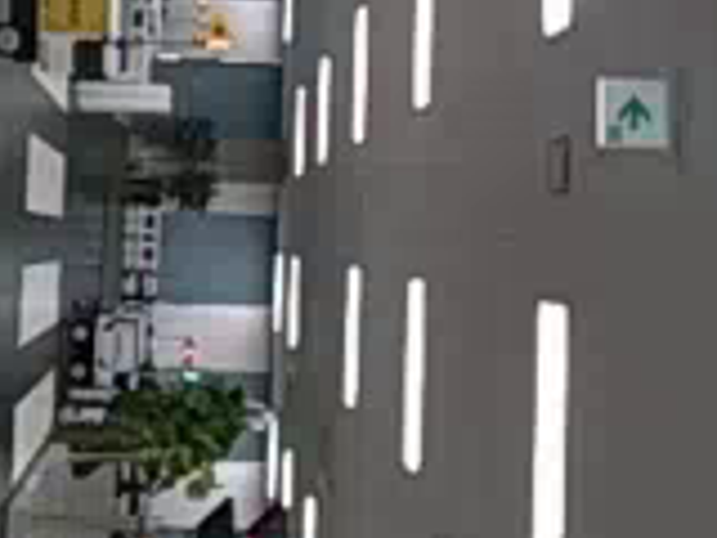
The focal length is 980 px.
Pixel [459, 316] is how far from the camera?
19.2 feet.
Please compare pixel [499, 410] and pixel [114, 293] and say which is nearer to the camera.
Pixel [499, 410].
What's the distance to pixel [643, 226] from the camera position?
11.8 feet.
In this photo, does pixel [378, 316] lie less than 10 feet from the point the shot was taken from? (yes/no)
No.
